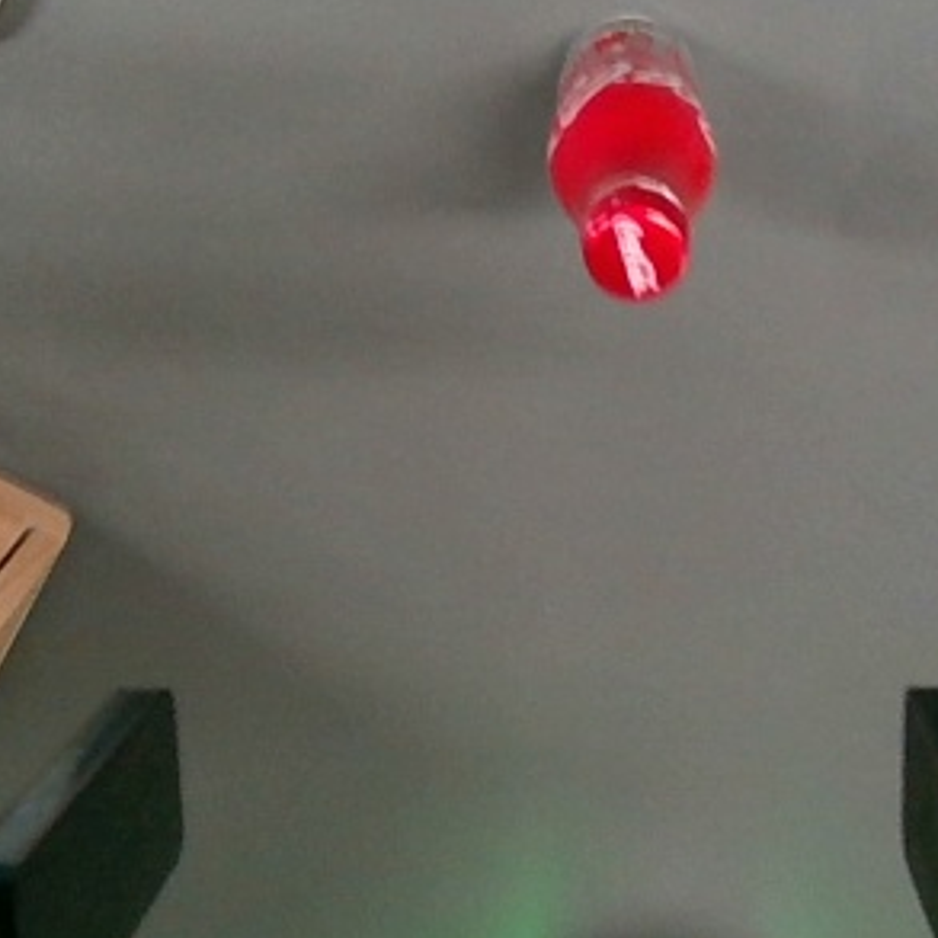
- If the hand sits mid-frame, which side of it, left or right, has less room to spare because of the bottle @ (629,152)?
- Right.
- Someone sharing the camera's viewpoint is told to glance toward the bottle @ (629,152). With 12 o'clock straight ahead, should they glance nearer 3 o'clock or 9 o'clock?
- 3 o'clock.
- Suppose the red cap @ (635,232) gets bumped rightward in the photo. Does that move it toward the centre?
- No.
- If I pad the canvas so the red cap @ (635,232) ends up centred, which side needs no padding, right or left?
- Left.
